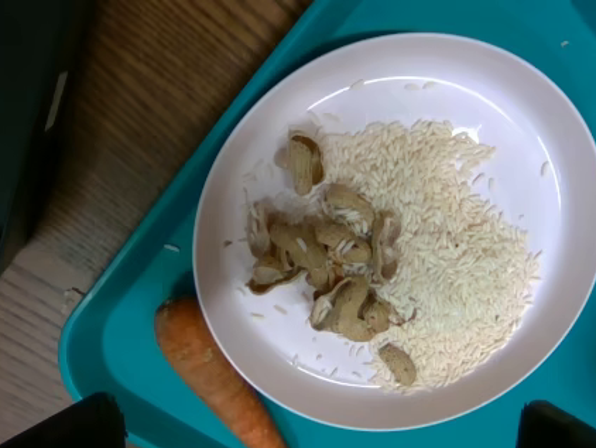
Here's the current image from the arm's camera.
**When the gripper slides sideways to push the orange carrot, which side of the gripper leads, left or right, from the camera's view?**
Left

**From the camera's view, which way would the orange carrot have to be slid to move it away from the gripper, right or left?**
Left

